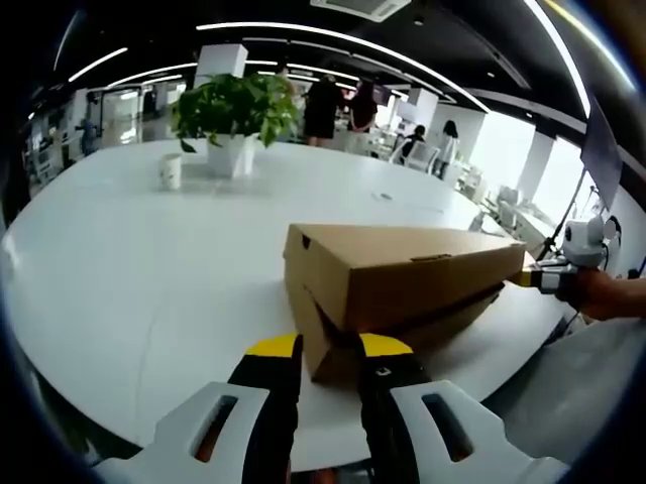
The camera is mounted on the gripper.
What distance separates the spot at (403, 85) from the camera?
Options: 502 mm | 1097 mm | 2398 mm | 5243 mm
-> 5243 mm
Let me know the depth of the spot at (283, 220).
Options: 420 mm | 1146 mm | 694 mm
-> 420 mm
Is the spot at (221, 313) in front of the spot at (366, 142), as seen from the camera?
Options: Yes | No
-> Yes
